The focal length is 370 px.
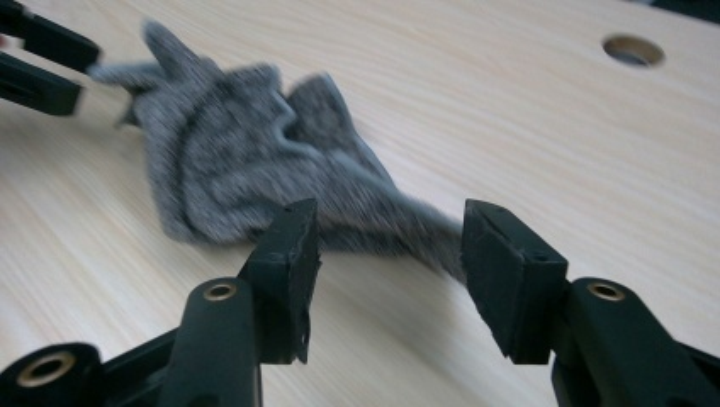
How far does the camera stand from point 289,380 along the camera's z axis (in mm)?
176

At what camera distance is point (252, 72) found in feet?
0.760

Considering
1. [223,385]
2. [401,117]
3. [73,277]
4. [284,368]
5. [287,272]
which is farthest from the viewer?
[401,117]

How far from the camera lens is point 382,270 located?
20.8cm

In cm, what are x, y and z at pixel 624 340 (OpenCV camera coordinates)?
(4.0, 2.1, 5.6)

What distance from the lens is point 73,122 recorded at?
0.285 meters

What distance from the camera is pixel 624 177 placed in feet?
0.799

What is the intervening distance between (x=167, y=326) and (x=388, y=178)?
0.492 feet

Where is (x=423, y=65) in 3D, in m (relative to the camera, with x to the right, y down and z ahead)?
(0.055, -0.119, 0.316)

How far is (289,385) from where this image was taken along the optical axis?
17.5cm

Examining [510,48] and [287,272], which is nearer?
[287,272]

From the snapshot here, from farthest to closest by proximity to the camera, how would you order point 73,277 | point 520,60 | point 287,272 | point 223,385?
1. point 520,60
2. point 73,277
3. point 287,272
4. point 223,385

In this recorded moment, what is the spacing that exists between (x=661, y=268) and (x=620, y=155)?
0.086 m

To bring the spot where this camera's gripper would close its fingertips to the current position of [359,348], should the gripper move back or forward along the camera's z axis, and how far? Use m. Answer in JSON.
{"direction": "forward", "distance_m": 0.072}

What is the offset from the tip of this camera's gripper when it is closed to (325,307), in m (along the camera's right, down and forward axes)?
(-0.027, 0.049, 0.084)

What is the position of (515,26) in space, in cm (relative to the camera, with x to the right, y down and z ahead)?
(14.8, -16.8, 34.8)

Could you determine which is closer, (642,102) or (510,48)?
(642,102)

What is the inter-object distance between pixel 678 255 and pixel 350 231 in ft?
0.619

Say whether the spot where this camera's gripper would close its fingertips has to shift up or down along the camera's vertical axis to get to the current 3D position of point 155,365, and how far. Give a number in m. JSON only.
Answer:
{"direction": "down", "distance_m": 0.022}

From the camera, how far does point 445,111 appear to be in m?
0.283

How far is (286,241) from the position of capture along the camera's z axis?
0.263ft

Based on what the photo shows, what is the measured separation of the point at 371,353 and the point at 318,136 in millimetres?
135

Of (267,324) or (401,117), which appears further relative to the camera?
(401,117)

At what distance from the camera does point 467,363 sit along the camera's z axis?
17.9 cm

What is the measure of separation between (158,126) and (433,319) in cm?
19.0

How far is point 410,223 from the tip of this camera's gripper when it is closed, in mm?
80

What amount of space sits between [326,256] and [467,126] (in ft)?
0.476
